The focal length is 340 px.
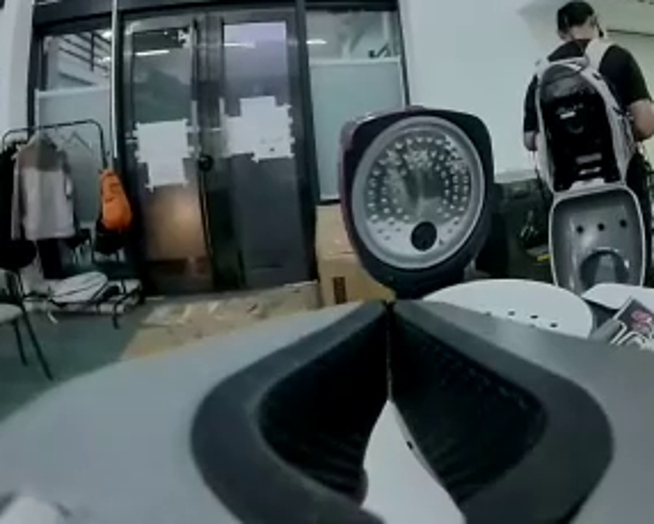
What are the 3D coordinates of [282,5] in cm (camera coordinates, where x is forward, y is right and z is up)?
(241.7, -46.7, 213.8)

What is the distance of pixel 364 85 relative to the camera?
271.3 cm

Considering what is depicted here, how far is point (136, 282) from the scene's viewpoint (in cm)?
297.6

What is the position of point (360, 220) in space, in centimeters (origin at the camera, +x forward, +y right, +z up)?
(47.2, 4.4, 5.5)

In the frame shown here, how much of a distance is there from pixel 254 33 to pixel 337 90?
2.905 ft

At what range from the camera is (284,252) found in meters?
3.111

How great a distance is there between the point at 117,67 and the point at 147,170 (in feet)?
3.038

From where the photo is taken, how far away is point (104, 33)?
7.813ft

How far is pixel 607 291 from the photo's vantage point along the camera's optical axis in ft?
2.399

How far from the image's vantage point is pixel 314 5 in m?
2.445

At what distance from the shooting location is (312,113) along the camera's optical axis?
2721 mm

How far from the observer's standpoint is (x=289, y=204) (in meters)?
2.970

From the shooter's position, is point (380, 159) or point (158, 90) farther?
point (158, 90)

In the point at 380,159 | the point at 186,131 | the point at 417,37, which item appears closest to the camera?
the point at 380,159

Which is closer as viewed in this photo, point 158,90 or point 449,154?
point 449,154

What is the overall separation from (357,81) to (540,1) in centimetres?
189.2

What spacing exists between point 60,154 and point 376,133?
121.50 inches

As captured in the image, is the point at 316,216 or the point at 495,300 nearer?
the point at 495,300

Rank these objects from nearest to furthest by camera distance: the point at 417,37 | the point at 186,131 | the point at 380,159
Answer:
the point at 380,159 < the point at 417,37 < the point at 186,131

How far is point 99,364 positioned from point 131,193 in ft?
4.760

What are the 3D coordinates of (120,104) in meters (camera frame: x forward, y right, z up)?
(2.580, -1.825, 1.202)

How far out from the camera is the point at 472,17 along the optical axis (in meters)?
2.284

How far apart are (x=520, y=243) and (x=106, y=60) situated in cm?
363.2
